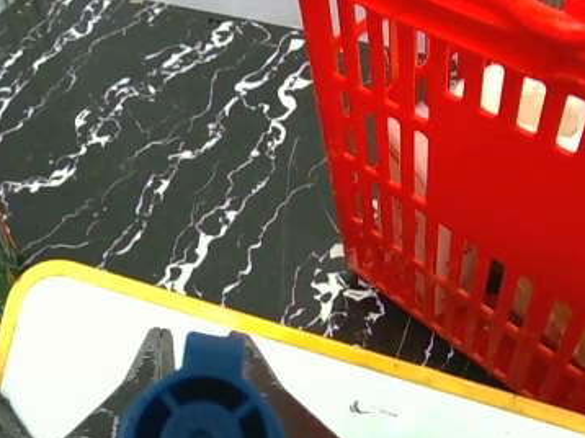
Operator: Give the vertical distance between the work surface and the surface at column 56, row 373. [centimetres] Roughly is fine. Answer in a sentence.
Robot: Its height is 15 cm.
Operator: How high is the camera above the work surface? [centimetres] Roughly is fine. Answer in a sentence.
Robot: It's 35 cm up.
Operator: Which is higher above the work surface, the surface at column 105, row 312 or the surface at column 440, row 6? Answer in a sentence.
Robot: The surface at column 440, row 6 is higher.
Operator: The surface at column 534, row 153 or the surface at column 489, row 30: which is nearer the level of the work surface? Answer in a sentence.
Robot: The surface at column 534, row 153 is lower.
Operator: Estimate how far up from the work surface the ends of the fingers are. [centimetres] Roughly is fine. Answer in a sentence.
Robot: I'd estimate 22 cm.
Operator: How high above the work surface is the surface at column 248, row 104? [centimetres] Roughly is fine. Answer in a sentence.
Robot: It's 0 cm up.
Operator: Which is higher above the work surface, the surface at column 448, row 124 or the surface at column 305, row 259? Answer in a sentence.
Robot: The surface at column 448, row 124 is higher.
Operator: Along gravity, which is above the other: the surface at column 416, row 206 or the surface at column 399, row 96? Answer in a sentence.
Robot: It's the surface at column 399, row 96.
